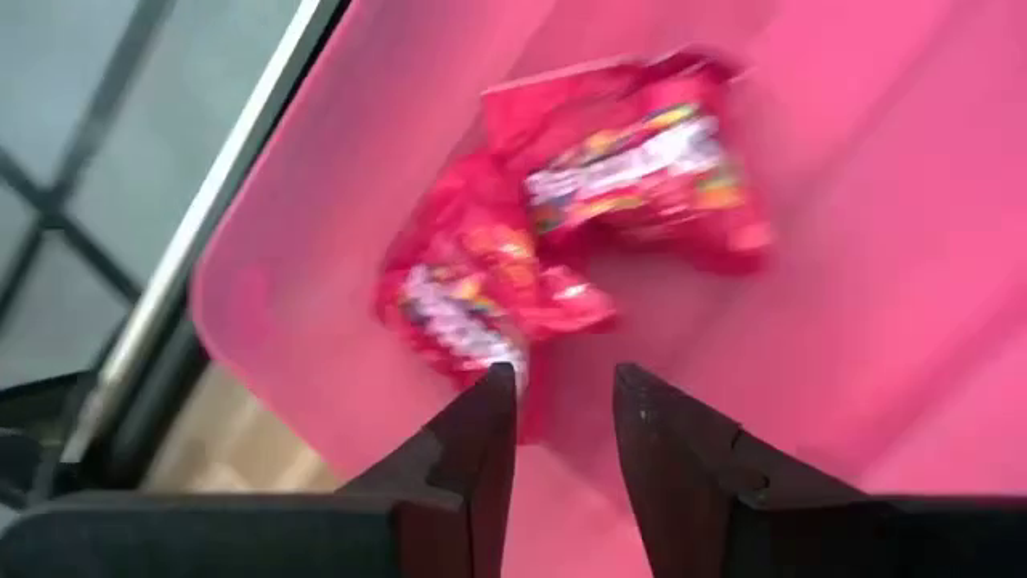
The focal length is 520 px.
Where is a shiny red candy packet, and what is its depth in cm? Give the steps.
Pixel: (607, 130)
Edges: (527, 194), (736, 156)
Apparent size = √((736 - 527)² + (194 - 156)²) = 212 px
Real size ≈ 5.9 cm
Depth = focal length × real size / apparent size = 520 × 5.9 / 212 = 14.5 cm
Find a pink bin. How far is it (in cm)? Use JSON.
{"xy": [854, 350], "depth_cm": 15.3}
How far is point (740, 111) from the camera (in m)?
0.15
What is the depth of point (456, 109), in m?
0.17
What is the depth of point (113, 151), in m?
1.25
